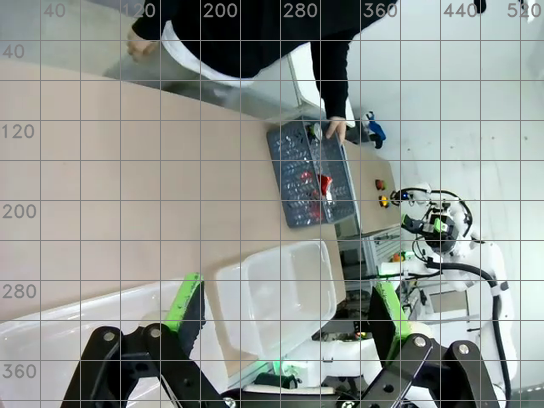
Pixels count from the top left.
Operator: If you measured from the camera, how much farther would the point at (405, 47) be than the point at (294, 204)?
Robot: Approx. 4.6 feet
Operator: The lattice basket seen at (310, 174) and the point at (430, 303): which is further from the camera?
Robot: The point at (430, 303)
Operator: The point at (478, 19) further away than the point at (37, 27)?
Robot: Yes
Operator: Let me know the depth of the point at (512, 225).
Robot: Approx. 7.3 feet
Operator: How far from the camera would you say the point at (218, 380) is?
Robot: Approx. 1.8 feet
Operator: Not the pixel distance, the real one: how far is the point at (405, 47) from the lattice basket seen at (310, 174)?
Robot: Approx. 7.2 feet
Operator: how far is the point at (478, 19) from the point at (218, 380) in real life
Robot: Approx. 9.2 feet
